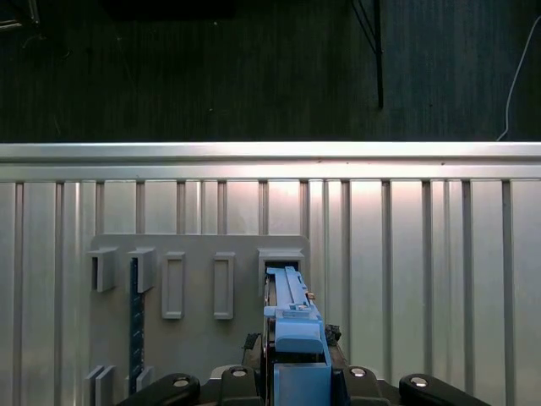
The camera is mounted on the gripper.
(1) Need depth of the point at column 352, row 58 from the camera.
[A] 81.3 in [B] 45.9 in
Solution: [B] 45.9 in
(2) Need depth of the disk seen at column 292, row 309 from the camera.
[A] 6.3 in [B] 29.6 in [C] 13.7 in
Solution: [A] 6.3 in
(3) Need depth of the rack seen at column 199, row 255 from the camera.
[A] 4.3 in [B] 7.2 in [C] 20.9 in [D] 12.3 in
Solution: [D] 12.3 in
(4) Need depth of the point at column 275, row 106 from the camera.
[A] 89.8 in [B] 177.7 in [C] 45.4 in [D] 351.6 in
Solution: [C] 45.4 in
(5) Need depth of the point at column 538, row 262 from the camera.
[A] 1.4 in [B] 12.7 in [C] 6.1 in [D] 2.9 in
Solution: [B] 12.7 in
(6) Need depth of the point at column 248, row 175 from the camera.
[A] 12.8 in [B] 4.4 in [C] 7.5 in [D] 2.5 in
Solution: [A] 12.8 in
